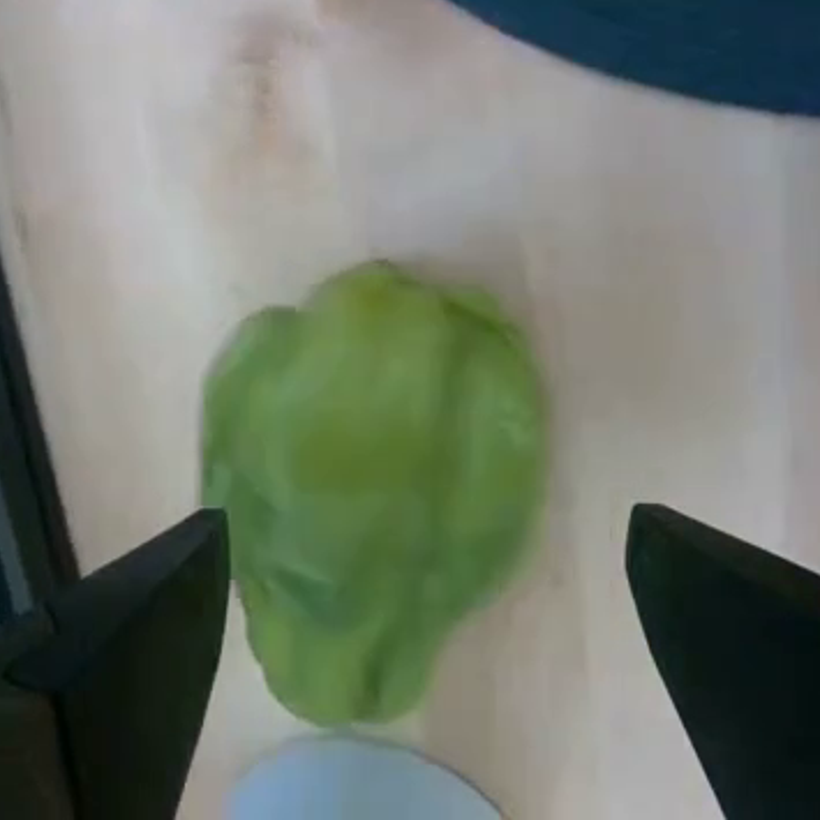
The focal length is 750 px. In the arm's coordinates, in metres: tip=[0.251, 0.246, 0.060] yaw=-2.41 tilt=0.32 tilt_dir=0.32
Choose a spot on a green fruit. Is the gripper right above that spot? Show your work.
Green fruit: at (375, 488)
Going straight down, the gripper lands at: (451, 501)
Gap right in the picture ≈ -0.012 m
Gap up in the picture ≈ 0.003 m
Picture right, in the arm's axes = (cos(yaw), sin(yaw)) = (cos(-2.41), sin(-2.41)) = (-0.744, -0.668)
Picture up, in the arm's axes = (-sin(yaw), cos(yaw)) = (0.668, -0.744)
Move = gap right × picture right + gap up × picture up = -0.012 × (-0.744, -0.668) + 0.003 × (0.668, -0.744) = (0.011, 0.006) m
New position = tip + move = (0.251, 0.246) + (0.011, 0.006) = (0.262, 0.252) m
Distance to move = √(0.011² + 0.006²) = 0.013 m
Lined up (within 0.02 m)? 0.013 < 0.02, so yes
